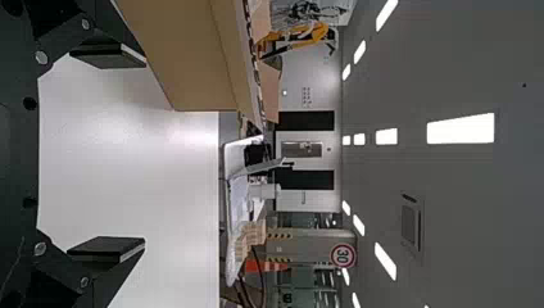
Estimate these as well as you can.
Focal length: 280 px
Find the distance between the point at (474, 267) and the camera. I need it in cm. Leave out the unit.
=> 273
Find the distance between the point at (272, 266) and the camera. I need it in cm. Leave out the unit.
=> 491
Find the distance between the point at (127, 87) and the camera. I need it in cm. Leave out the unit.
=> 37
Find the distance between the point at (149, 135) and the camera. I need it in cm. Leave out the unit.
=> 42
